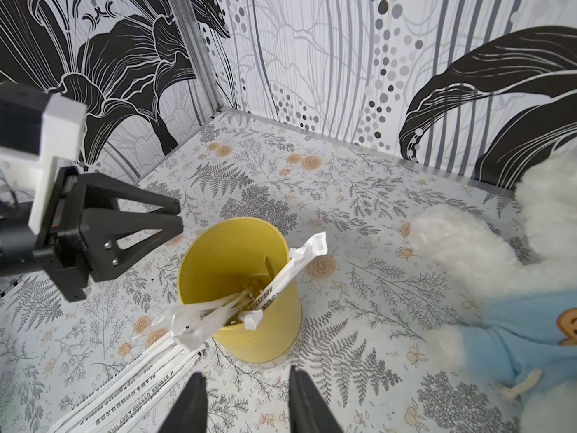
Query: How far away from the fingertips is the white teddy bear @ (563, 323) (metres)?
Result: ~0.297 metres
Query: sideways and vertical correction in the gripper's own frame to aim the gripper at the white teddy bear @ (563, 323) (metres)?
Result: right 0.263 metres / down 0.082 metres
